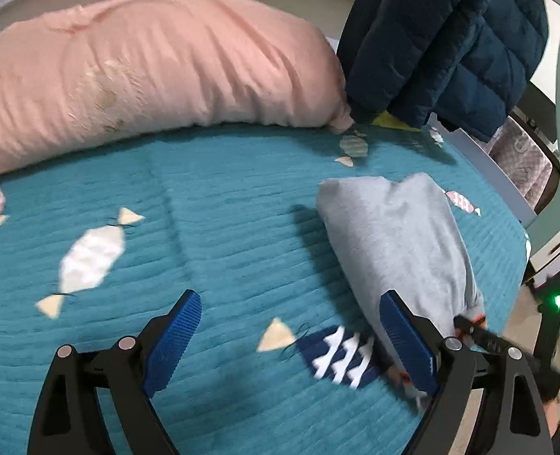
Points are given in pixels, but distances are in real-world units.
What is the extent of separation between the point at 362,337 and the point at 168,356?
22.5 centimetres

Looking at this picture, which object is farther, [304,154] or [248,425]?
[304,154]

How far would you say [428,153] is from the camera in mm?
615

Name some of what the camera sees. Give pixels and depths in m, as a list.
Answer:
- pink pillow (150, 59): 0.217 m

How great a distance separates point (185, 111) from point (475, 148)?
3.050 ft

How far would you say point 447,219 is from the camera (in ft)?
0.992

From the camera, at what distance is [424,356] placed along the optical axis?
0.212ft

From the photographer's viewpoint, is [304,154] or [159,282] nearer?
[159,282]

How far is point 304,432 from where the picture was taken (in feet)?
0.548

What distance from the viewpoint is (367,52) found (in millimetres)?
284

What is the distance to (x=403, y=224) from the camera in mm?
271

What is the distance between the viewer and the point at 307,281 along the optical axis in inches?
10.68

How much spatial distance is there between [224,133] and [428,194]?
34.9 cm

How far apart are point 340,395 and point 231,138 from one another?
400 millimetres

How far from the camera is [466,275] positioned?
26.4cm

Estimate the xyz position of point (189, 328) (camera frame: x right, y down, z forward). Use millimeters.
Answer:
(-40, 45, 98)

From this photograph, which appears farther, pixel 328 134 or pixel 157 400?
pixel 328 134

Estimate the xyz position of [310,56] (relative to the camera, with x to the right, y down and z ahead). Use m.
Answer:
(0.046, -0.268, 0.319)
